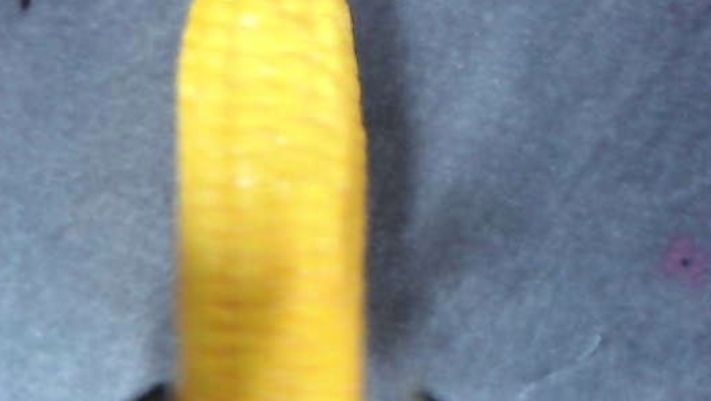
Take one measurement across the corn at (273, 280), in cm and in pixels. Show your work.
Actual size: about 3.4 cm
Edges: (180, 279), (364, 282)
Apparent size = sqrt((364 - 180)^2 + (282 - 279)^2) = 184 px
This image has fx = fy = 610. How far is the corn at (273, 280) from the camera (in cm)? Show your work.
Depth = focal length * actual size / apparent size = 610 * 3.4 / 184 = 11.3 cm
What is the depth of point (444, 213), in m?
0.141
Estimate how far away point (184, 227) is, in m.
0.113
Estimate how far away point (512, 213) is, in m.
0.140
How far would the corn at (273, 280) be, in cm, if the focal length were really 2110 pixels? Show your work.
Depth = focal length * actual size / apparent size = 2110 * 3.4 / 184 = 39.0 cm
